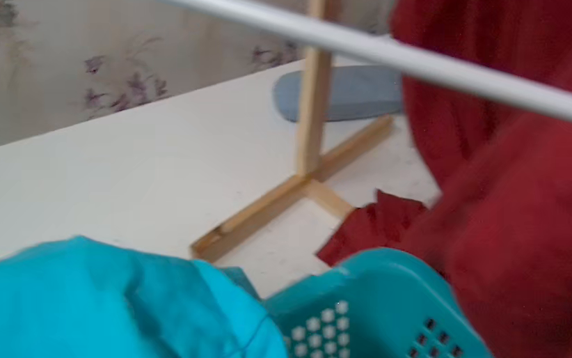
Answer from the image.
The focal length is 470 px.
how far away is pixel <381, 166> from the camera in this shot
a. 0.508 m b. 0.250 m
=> a.
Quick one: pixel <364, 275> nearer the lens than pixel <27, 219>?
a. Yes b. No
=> a.
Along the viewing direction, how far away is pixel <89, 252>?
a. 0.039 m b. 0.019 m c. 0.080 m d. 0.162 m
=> d.
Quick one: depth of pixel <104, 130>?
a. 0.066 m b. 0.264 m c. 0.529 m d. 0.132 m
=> c.
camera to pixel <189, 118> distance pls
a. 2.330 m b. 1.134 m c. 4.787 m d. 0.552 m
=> d.
